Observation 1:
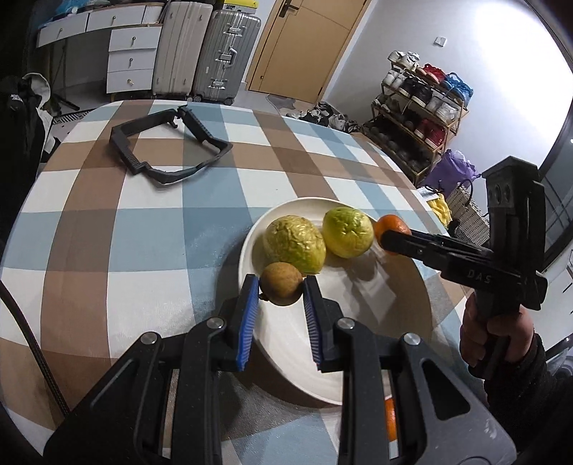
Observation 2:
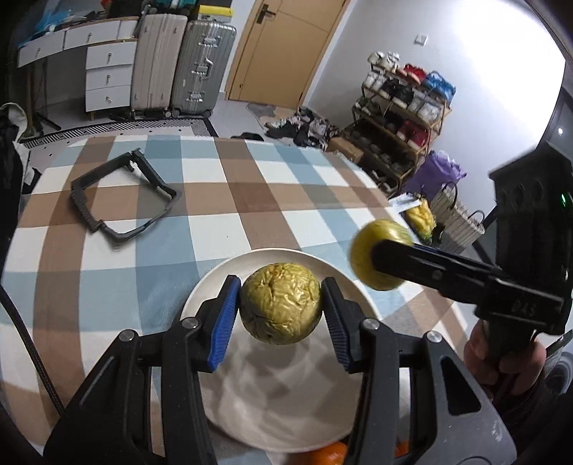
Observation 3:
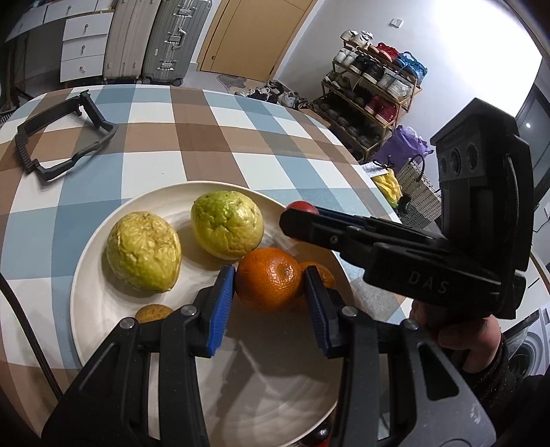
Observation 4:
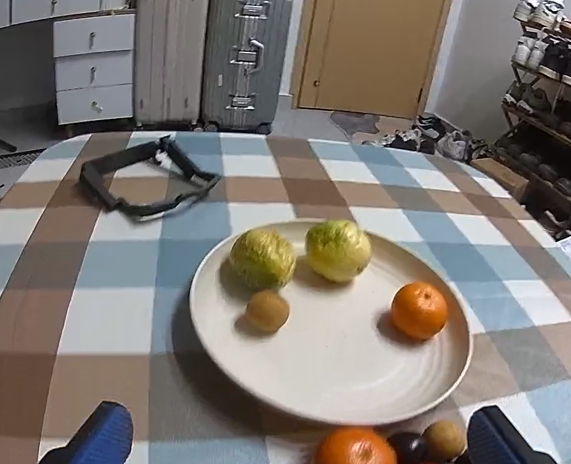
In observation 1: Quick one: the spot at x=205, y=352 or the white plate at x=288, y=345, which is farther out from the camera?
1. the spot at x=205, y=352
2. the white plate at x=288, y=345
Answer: 2. the white plate at x=288, y=345
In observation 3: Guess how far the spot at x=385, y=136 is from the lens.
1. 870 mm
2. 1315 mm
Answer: 2. 1315 mm
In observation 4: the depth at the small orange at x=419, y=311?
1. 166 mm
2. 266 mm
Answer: 2. 266 mm
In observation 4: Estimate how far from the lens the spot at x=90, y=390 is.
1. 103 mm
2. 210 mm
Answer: 2. 210 mm
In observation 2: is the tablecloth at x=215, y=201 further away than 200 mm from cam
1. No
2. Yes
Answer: 2. Yes
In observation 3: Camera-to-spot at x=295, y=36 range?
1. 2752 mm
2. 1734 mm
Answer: 2. 1734 mm
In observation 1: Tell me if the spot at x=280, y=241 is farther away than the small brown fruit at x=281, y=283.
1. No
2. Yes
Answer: 2. Yes
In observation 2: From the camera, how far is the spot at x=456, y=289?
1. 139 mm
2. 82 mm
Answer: 2. 82 mm
